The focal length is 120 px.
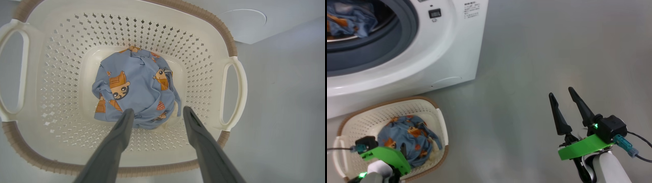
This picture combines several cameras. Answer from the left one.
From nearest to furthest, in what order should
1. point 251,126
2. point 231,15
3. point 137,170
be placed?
point 137,170 → point 231,15 → point 251,126

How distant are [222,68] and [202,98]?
0.233ft

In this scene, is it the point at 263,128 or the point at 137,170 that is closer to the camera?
the point at 137,170

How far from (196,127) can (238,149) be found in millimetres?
397

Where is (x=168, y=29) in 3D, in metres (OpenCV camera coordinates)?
(0.013, -0.100, 0.215)

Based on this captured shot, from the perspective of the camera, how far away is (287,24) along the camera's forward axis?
0.746ft

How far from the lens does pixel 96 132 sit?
24.1cm

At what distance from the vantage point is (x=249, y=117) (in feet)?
1.229

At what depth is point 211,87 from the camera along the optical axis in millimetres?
229

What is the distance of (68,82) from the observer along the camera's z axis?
23.5 cm

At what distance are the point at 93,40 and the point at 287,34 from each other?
0.606m

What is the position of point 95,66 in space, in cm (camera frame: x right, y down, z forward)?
(-15.3, -4.8, 28.8)

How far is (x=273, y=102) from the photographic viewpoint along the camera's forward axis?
39.4 cm

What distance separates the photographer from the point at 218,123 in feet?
0.664

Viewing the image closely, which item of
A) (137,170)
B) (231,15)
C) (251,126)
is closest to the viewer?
(137,170)

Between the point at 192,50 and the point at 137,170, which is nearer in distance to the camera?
the point at 137,170

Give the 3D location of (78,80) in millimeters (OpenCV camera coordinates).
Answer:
(-177, -14, 264)

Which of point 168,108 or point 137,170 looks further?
point 168,108

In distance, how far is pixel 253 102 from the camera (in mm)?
378

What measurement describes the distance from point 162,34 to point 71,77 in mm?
196

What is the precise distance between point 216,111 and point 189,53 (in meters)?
0.129

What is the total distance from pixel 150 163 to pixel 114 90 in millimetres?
135

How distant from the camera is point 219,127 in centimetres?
19.8
